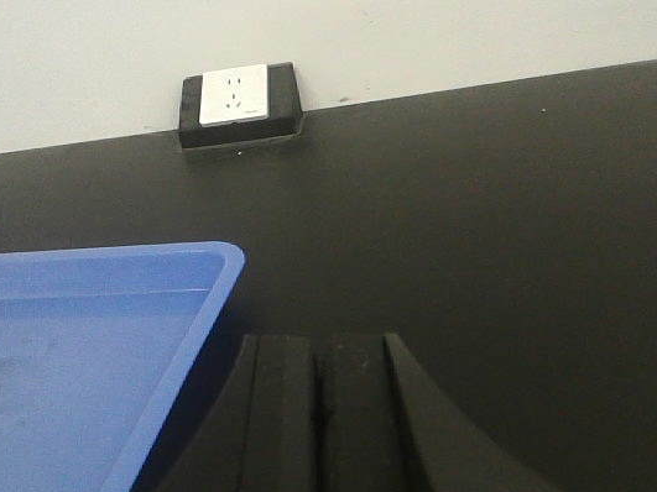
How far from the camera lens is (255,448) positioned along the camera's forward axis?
83 mm

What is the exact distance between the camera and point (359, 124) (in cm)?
69.5

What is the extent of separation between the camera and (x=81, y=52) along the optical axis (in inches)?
31.32

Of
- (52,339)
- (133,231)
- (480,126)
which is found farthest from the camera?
(480,126)

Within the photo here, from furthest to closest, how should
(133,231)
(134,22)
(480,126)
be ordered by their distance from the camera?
(134,22) → (480,126) → (133,231)

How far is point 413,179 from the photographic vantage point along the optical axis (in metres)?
0.556

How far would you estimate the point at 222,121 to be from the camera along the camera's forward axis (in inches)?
28.84

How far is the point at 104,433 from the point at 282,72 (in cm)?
53.3

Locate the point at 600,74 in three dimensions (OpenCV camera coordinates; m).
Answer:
(0.315, -0.199, 0.708)

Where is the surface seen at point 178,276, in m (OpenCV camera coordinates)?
(-0.110, 0.022, 0.450)

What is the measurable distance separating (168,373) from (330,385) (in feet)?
0.799

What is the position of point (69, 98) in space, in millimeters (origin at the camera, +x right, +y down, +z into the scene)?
(-355, -203, 830)

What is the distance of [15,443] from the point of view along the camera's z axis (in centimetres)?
34.7

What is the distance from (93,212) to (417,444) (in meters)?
0.582

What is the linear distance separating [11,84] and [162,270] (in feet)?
1.767

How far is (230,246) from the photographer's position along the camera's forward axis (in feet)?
1.422

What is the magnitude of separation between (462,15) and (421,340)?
518 mm

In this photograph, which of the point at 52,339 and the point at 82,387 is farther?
the point at 52,339

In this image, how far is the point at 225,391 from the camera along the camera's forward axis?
0.097 m

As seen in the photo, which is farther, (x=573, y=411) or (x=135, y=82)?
(x=135, y=82)

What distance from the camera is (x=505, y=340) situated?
0.357 meters

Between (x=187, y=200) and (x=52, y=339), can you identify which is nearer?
(x=52, y=339)

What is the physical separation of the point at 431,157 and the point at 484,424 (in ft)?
1.088
